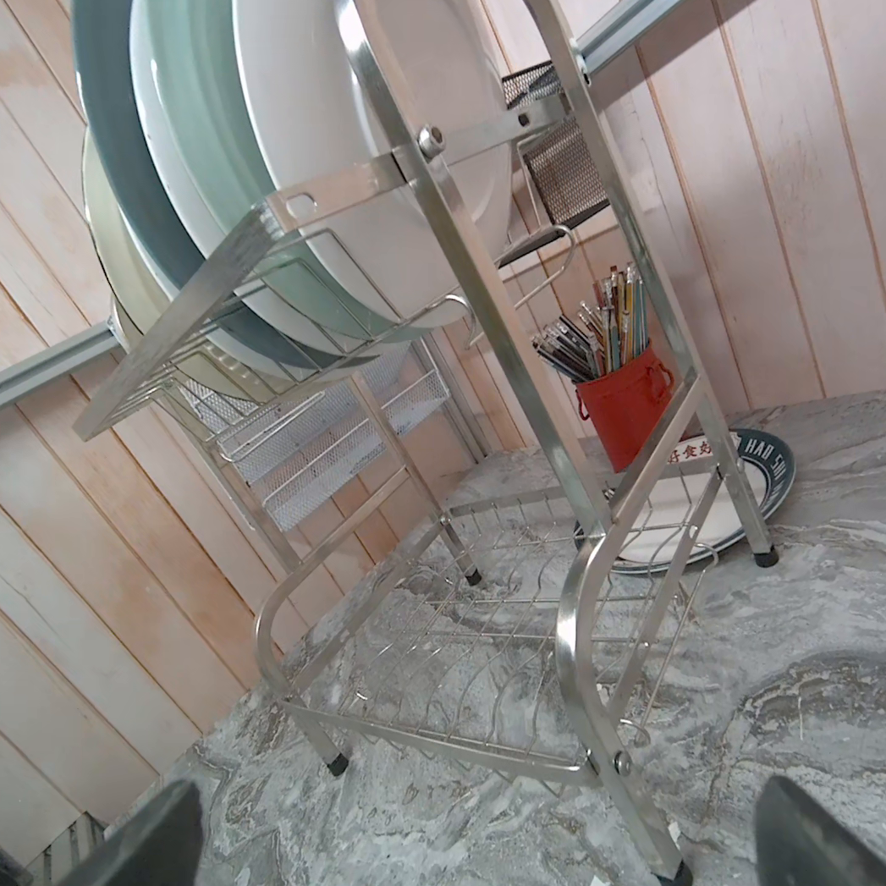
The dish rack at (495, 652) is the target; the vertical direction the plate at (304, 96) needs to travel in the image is down.
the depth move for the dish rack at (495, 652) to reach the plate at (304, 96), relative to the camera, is closer
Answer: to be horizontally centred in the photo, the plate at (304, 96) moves right.
